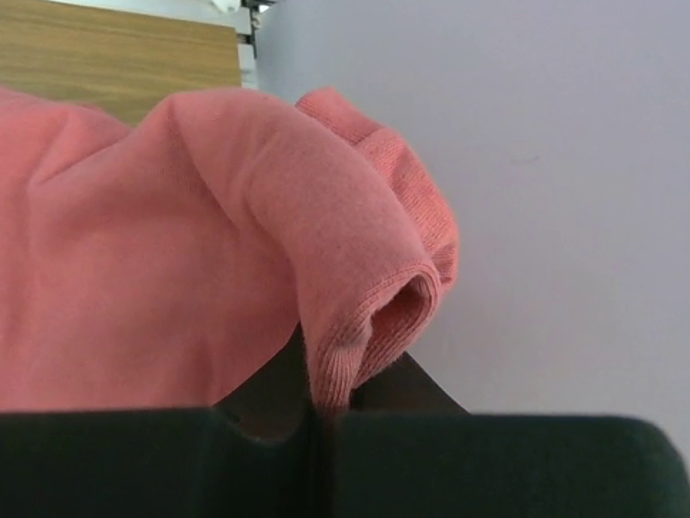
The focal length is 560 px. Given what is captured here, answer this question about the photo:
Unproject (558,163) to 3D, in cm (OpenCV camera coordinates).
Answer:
(11.1, -5.0, 28.3)

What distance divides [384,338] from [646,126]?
0.215 meters

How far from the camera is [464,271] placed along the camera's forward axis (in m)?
0.343

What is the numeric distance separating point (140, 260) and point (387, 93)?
240mm

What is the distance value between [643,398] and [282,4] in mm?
380

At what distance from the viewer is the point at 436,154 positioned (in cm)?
34.6

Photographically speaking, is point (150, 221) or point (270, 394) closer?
point (270, 394)

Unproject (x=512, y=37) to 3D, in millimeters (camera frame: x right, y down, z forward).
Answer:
(91, -119, 292)

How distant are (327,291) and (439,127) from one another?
273 mm

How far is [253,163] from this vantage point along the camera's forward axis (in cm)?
12.6

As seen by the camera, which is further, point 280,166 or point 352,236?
point 280,166

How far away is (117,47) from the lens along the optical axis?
368 millimetres

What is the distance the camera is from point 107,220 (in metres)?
0.184

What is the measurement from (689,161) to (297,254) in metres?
0.213

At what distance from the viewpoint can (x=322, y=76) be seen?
0.423 meters

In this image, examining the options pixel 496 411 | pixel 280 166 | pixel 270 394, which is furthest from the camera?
pixel 496 411

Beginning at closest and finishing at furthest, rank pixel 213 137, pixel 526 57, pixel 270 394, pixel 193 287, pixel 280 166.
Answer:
pixel 270 394 → pixel 280 166 → pixel 213 137 → pixel 193 287 → pixel 526 57

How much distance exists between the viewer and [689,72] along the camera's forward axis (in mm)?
229

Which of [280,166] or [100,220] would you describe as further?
[100,220]

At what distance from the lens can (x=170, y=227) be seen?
179 millimetres

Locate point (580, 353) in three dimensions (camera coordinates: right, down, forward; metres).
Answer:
(0.124, 0.049, 0.289)

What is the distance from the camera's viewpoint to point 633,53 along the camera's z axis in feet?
0.805

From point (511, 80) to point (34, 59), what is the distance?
0.281 meters
